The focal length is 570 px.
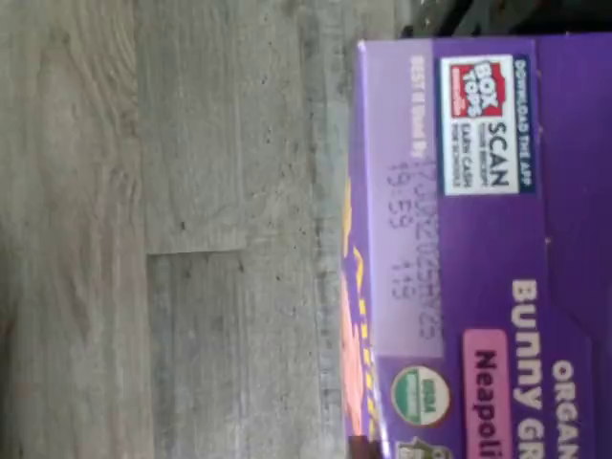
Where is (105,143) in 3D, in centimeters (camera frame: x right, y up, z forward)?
(-17.9, 8.2, 49.8)

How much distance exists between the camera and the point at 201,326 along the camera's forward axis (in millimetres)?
492

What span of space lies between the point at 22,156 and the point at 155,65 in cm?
13.7

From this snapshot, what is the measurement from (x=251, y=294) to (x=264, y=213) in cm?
7.0

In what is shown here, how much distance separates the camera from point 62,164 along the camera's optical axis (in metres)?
0.496

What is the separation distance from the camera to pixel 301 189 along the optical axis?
50.1 centimetres

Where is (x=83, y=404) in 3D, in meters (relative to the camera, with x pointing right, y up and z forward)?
(-0.193, -0.138, 0.486)

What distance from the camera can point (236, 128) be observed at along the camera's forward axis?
1.645 feet

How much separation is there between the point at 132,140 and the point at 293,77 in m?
0.149

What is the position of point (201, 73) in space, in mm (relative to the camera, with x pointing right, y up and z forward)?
(-98, 145, 503)

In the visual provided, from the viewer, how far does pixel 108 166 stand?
0.497 m

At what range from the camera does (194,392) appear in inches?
19.27

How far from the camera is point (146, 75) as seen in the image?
50.1cm

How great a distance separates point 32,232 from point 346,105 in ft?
0.953

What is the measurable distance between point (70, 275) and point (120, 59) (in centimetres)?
19.0

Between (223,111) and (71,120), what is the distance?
130 mm

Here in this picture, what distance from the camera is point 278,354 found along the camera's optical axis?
0.493 metres

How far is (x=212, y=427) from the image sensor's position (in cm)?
48.8
